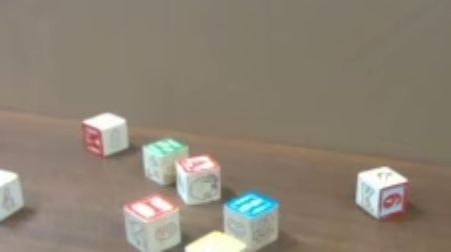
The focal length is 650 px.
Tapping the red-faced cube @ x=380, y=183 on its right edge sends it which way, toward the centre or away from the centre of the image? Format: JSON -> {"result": "toward the centre"}
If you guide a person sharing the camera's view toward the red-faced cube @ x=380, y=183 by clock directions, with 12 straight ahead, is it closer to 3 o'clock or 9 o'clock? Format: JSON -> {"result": "3 o'clock"}
